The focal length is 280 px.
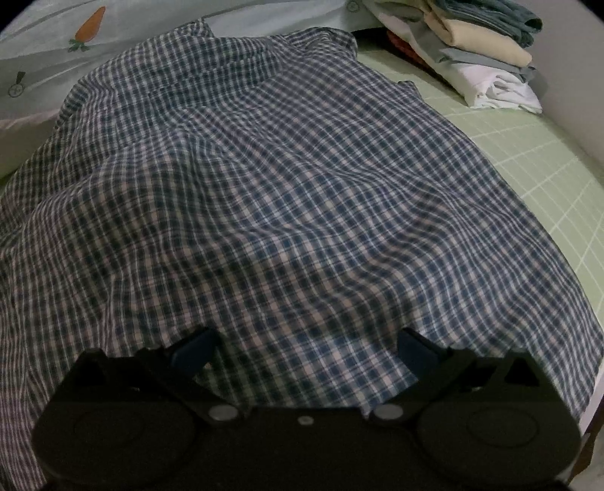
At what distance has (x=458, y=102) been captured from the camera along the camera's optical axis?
0.306 meters

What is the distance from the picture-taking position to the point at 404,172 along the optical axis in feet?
0.693

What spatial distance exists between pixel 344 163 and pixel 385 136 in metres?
0.051

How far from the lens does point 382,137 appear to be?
0.224 m

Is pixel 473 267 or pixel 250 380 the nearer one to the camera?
pixel 250 380

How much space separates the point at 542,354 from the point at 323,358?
15.4 centimetres

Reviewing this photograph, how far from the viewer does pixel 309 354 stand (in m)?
0.140

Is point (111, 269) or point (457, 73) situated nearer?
point (111, 269)

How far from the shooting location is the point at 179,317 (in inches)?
5.77

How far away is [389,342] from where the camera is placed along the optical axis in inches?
5.65

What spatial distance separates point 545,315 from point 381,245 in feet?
0.456

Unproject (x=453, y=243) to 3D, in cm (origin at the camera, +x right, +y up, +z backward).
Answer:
(10.3, 1.3, -18.1)

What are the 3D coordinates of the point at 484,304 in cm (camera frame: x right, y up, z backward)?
(11.7, -2.8, -15.9)

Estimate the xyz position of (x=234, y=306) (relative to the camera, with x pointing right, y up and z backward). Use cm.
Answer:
(-4.2, -2.5, -15.3)

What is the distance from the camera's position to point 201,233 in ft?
0.562

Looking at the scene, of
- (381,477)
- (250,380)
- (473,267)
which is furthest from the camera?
(473,267)

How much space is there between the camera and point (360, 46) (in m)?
0.405

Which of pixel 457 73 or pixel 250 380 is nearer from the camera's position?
pixel 250 380

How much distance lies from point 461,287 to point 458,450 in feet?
0.479

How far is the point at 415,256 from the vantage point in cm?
17.4

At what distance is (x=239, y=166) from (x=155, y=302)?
124 millimetres

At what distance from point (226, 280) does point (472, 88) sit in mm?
377

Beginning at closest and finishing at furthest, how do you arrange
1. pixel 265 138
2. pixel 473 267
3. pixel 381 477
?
pixel 381 477 < pixel 473 267 < pixel 265 138
